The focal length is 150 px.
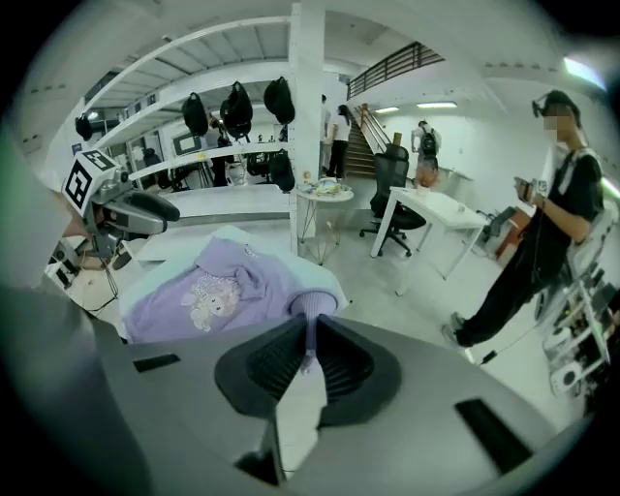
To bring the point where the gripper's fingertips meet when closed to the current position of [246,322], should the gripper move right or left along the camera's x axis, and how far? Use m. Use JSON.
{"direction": "left", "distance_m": 0.154}

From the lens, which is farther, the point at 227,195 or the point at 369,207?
the point at 369,207

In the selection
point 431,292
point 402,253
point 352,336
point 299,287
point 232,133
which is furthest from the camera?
point 402,253

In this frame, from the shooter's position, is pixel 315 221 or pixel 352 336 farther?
pixel 315 221

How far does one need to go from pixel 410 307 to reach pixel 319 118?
5.768 feet

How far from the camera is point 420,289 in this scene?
1.180 m

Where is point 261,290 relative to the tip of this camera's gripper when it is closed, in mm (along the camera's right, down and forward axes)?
(-142, 77, 298)

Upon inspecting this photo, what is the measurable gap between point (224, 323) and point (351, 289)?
105.3cm

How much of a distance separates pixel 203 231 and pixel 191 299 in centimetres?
151.0

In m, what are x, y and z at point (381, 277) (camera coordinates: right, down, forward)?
(0.656, 0.303, 1.301)

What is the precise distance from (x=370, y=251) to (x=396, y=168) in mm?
1010

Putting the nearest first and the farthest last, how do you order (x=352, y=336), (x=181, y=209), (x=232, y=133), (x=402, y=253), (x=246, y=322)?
(x=352, y=336) → (x=246, y=322) → (x=232, y=133) → (x=181, y=209) → (x=402, y=253)

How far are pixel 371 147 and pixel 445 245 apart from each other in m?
3.789

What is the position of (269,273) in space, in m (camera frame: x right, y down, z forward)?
(-0.139, 0.092, 0.466)

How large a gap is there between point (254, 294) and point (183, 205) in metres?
1.232

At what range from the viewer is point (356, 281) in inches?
49.72

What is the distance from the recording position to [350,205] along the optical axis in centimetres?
180.5

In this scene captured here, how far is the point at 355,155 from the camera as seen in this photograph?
3.729 metres

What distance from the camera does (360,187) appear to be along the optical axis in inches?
119.99

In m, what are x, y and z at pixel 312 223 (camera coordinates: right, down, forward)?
(0.003, -0.248, 1.597)

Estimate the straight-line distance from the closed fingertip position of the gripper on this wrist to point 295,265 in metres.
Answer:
0.399

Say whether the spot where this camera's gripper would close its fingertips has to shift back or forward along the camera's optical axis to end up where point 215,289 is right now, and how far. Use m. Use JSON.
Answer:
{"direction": "forward", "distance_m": 0.296}

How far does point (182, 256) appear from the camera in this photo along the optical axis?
0.502m

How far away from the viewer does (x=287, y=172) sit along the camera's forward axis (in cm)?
80.1

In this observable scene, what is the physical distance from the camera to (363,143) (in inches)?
156.58

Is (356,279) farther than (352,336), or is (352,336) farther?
(356,279)

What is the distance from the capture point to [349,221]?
186.7cm
